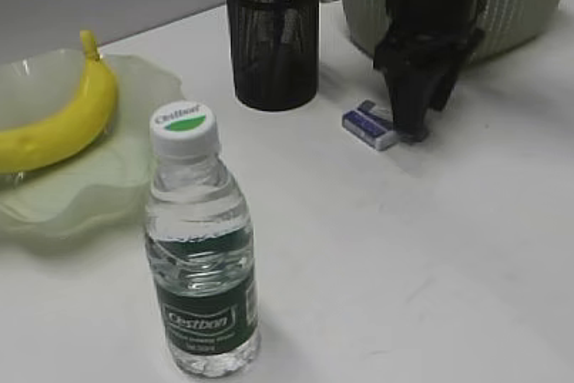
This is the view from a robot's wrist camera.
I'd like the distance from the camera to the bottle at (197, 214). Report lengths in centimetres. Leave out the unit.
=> 34.9
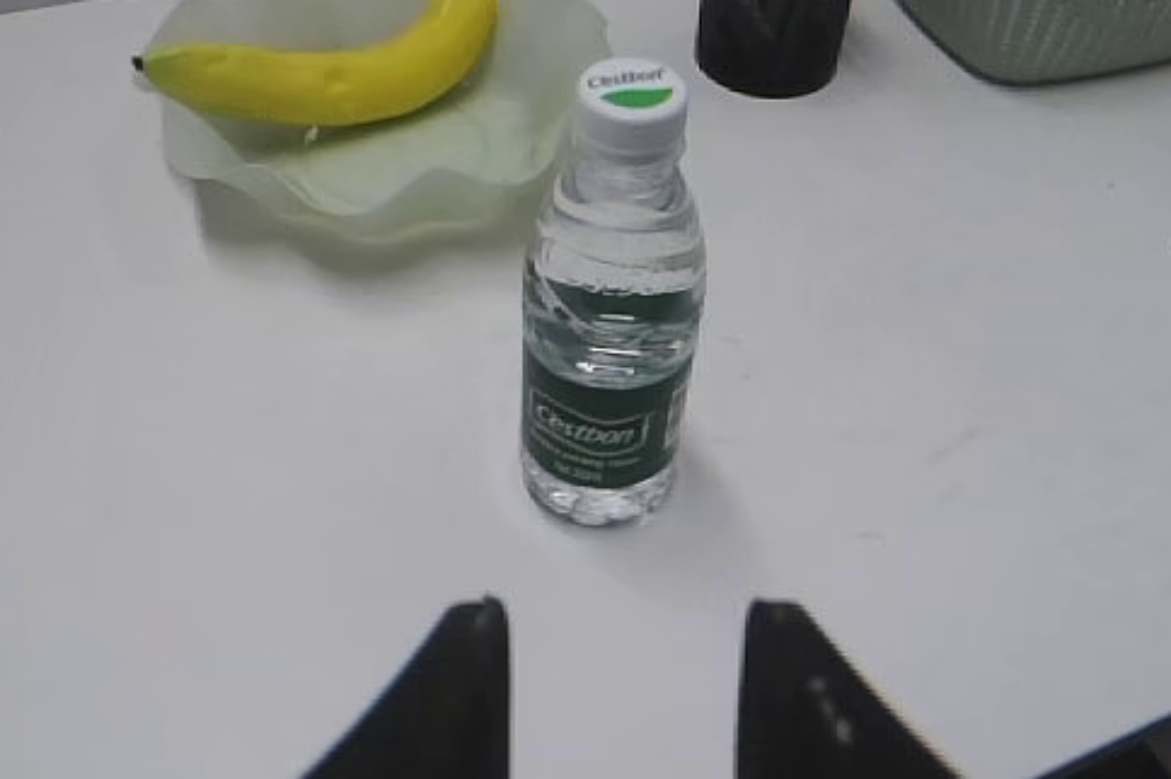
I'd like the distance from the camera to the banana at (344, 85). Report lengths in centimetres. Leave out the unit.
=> 56.0
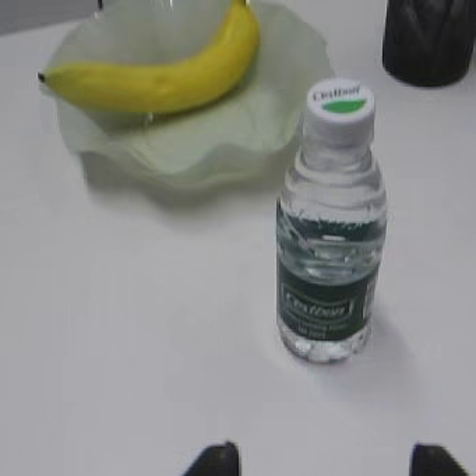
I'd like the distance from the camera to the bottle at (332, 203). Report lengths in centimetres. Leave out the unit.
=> 32.8
